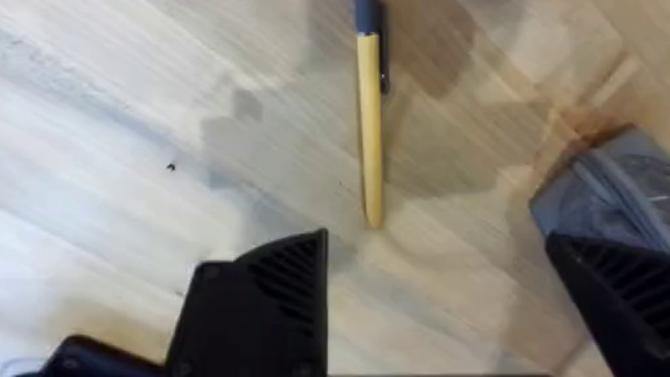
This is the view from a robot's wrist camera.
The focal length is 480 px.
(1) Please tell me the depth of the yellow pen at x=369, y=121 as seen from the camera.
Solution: 25.3 cm
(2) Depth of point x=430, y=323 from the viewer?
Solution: 34.3 cm
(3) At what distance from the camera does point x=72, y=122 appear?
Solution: 23.5 cm
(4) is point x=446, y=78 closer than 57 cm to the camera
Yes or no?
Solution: Yes
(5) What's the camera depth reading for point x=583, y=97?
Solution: 27.1 cm
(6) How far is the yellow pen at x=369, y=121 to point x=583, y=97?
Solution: 12.2 cm
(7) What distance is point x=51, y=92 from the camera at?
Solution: 22.7 cm
